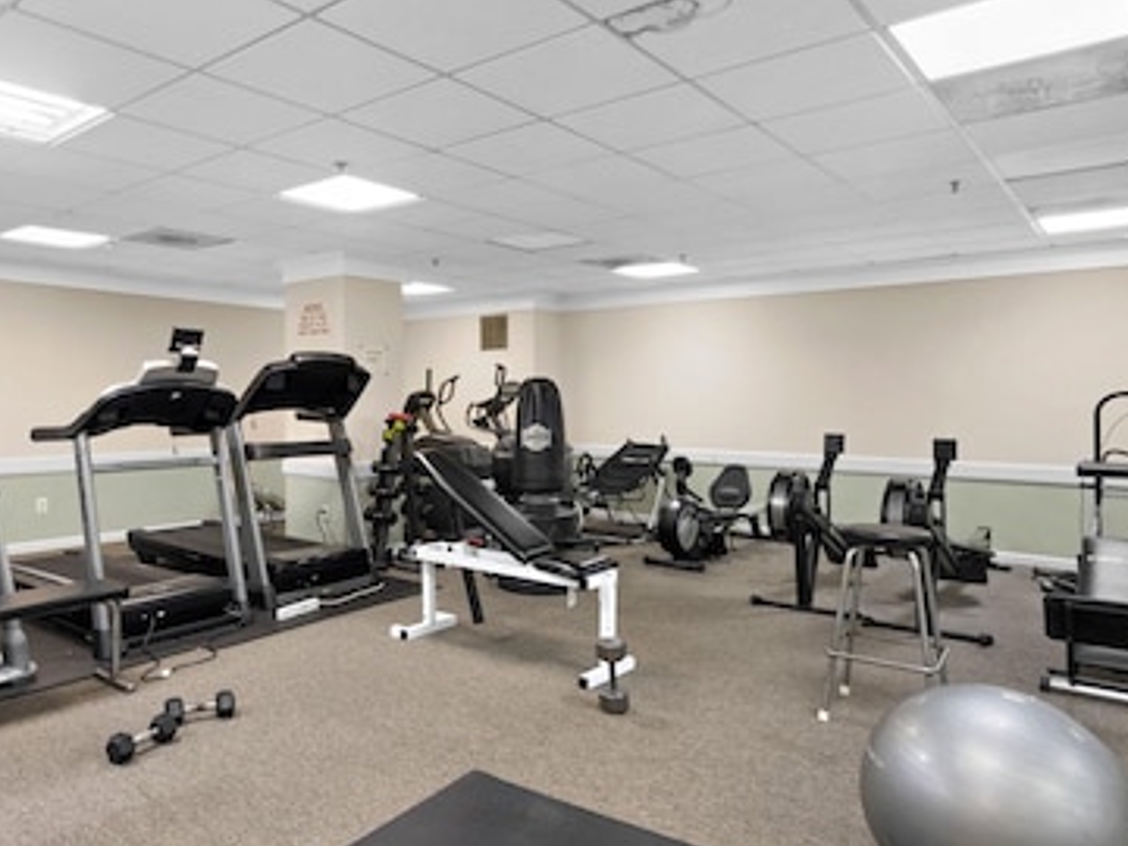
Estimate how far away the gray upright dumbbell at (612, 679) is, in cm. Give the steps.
Edge pixels: (616, 636), (612, 714)
Actual size ~ 34.1 cm
Size in the image = sqrt((616 - 612)**2 + (714 - 636)**2) = 78 px
Focal length ~ 820 px
Depth = focal length * actual size / size in the image = 820 * 34.1 / 78 = 358.5 cm
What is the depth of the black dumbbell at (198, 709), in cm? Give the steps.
Edge pixels: (160, 714), (237, 704)
Actual size ~ 32.2 cm
Size in the image = sqrt((237 - 160)**2 + (714 - 704)**2) = 78 px
Depth = focal length * actual size / size in the image = 820 * 32.2 / 78 = 338.5 cm
